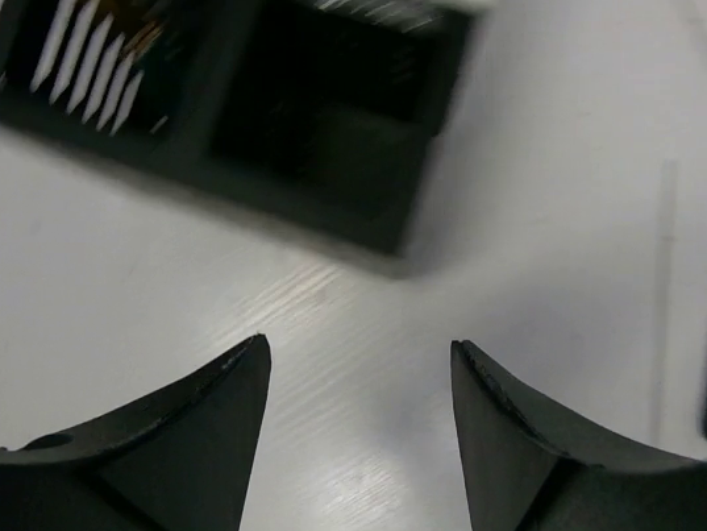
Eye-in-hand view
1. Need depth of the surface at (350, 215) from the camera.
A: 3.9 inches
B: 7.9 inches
B
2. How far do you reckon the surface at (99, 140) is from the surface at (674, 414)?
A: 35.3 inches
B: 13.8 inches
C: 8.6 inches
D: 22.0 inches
B
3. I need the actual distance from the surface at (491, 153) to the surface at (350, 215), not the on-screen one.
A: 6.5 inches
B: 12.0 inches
A
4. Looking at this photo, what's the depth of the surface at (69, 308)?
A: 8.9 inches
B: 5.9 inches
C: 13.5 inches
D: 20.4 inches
C
